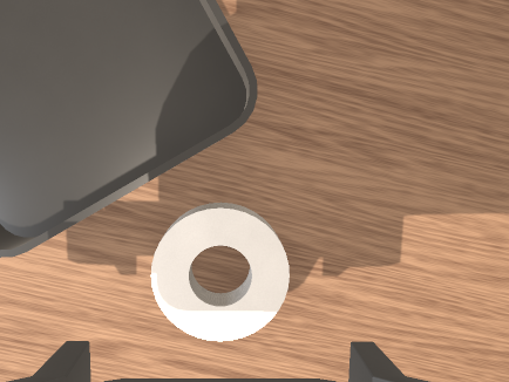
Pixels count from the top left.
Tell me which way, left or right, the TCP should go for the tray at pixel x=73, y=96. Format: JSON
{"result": "left"}
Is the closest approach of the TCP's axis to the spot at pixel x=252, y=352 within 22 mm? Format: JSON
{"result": false}
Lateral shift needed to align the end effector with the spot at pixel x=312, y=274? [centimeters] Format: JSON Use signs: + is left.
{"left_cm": -5.0}
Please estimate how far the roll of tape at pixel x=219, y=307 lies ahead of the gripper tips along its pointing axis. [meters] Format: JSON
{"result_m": 0.070}
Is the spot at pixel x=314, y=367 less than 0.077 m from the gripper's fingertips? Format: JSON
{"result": false}
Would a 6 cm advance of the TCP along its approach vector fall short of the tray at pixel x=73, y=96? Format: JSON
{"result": true}
